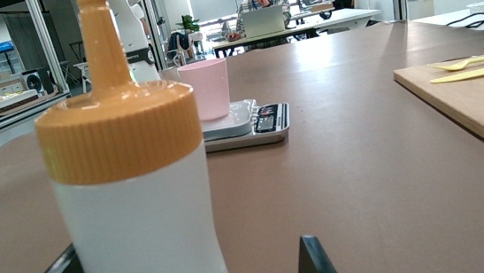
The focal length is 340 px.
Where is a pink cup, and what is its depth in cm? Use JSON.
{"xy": [205, 75], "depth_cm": 48.8}
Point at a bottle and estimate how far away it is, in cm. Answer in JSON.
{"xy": [122, 146], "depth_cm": 9.8}
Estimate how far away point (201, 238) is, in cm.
12.0
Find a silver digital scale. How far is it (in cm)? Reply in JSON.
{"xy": [250, 124], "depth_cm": 48.9}
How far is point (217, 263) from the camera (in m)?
0.130
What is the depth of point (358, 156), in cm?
38.4
